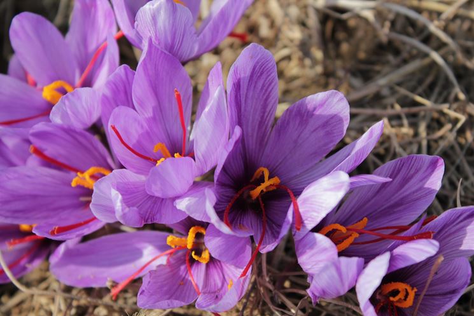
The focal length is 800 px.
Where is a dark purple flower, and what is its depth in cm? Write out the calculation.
Location: (163, 265)
Edge pixels: (50, 261), (249, 276)
Size in pixels = sqrt((249 - 50)^2 + (276 - 261)^2) = 200 px
Real size ≈ 5.6 cm
Distance = focal length * real size / size in pixels = 800 * 5.6 / 200 = 22.4 cm
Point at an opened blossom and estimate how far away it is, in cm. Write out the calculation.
Location: (364, 222)
Edge pixels: (305, 271), (441, 159)
Size in pixels = sqrt((441 - 305)^2 + (271 - 159)^2) = 176 px
Real size ≈ 4.8 cm
Distance = focal length * real size / size in pixels = 800 * 4.8 / 176 = 21.8 cm
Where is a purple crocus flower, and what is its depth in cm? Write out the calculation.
Location: (276, 152)
Edge pixels: (257, 250), (272, 57)
Size in pixels = sqrt((272 - 257)^2 + (250 - 57)^2) = 194 px
Real size ≈ 5.3 cm
Distance = focal length * real size / size in pixels = 800 * 5.3 / 194 = 21.9 cm
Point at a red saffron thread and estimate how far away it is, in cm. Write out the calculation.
Location: (139, 271)
Edge pixels: (110, 294), (184, 247)
Size in pixels = sqrt((184 - 110)^2 + (294 - 247)^2) = 88 px
Real size ≈ 2.5 cm
Distance = focal length * real size / size in pixels = 800 * 2.5 / 88 = 22.7 cm
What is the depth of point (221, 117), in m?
0.200
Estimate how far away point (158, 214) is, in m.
0.209
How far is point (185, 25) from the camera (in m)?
0.217
